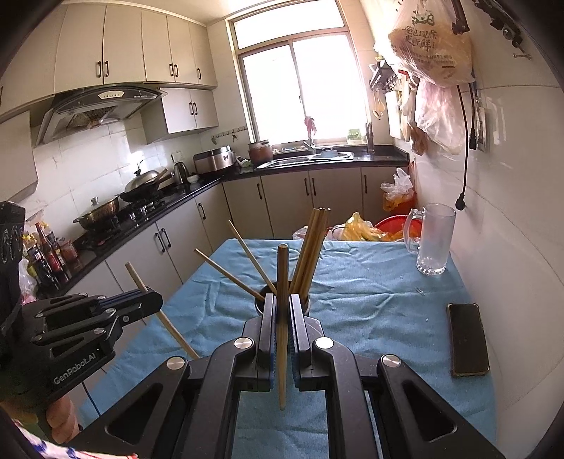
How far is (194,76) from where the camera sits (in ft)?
4.56

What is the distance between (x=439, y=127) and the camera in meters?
0.45

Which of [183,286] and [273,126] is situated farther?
[273,126]

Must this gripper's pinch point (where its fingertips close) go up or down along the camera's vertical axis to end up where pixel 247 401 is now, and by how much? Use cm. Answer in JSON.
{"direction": "down", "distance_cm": 19.9}

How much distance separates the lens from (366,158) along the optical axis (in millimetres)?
1334

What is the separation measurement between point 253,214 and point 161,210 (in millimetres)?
792

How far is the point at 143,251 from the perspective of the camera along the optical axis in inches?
40.15

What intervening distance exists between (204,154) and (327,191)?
101.4 centimetres

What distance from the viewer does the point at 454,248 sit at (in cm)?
58.6

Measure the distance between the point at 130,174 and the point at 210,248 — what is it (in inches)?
35.98

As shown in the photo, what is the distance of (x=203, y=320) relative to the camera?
0.42m

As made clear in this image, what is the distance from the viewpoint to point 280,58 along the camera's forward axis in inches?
60.03

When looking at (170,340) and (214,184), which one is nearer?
(170,340)

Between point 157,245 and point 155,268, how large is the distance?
13.1 centimetres

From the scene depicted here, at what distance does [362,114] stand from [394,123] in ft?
1.58

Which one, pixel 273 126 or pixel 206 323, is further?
pixel 273 126

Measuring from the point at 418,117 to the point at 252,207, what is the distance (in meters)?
1.42

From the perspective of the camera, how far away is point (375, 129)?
1.51 meters

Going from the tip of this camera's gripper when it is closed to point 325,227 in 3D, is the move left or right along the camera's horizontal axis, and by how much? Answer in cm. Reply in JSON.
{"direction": "right", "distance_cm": 6.6}

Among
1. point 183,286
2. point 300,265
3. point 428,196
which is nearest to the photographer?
point 300,265

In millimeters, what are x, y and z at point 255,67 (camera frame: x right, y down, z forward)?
(-229, -1780, 1642)

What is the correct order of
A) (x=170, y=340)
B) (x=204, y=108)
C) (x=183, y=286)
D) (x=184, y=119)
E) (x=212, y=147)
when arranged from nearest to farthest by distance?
1. (x=170, y=340)
2. (x=183, y=286)
3. (x=184, y=119)
4. (x=204, y=108)
5. (x=212, y=147)

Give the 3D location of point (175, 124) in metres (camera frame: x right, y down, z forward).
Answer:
(-0.834, -0.974, 1.420)

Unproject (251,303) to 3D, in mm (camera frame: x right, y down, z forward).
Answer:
(-59, 129, 455)

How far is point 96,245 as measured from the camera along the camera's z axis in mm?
862

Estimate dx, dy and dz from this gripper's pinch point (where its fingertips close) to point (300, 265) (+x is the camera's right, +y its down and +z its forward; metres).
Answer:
(0.031, -0.005, 0.191)

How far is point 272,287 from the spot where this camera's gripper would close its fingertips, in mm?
209
